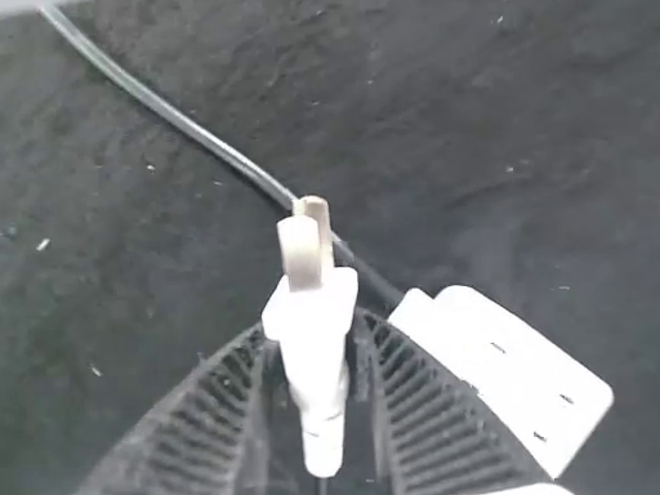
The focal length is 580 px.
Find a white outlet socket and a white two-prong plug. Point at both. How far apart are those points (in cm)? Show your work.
White outlet socket: pixel (512, 371), depth ≈ 14.6 cm
White two-prong plug: pixel (311, 333), depth ≈ 11.4 cm
Difference across the image ≈ 4.9 cm
Depth difference = 14.6 - 11.4 = 3.2 cm
Straight-line distance = √(difference across the image² + depth difference²) = √(4.9² + 3.2²) = 5.9 cm
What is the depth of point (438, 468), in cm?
8.6
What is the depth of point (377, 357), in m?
0.11
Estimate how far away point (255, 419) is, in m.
0.10
